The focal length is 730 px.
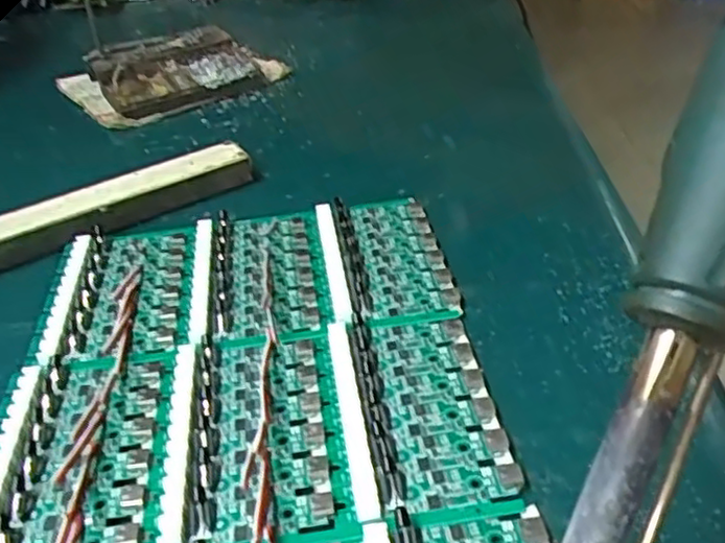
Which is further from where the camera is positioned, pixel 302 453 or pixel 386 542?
pixel 302 453

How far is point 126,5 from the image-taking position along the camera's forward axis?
2.343 ft

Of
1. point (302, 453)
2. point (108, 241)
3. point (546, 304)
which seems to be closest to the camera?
point (302, 453)

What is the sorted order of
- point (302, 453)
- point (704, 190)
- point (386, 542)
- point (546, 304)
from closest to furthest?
1. point (704, 190)
2. point (386, 542)
3. point (302, 453)
4. point (546, 304)

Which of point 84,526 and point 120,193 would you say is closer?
point 84,526

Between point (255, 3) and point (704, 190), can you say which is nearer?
point (704, 190)

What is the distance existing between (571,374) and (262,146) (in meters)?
0.262

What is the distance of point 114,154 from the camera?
498 mm

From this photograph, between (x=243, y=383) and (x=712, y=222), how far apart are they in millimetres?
187

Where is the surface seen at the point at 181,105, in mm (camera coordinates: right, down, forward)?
(-129, -118, 522)

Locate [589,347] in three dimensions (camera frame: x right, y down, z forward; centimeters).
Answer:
(9.3, 3.1, 30.0)

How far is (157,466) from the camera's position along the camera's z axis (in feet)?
0.855

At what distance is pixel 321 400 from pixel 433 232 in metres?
0.126

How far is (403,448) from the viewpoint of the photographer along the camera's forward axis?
26.0 cm

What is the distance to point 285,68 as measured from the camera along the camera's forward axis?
571mm

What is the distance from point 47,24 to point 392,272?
1.834 ft

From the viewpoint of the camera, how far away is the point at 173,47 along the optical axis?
0.567 m

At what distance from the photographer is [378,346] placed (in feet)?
1.001

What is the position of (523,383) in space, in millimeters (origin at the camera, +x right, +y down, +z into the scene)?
(63, 44, 287)

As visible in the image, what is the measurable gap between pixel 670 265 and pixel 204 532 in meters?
0.164

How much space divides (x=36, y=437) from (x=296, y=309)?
4.58 inches

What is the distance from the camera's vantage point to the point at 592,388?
0.927 feet

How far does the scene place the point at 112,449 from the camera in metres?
0.268
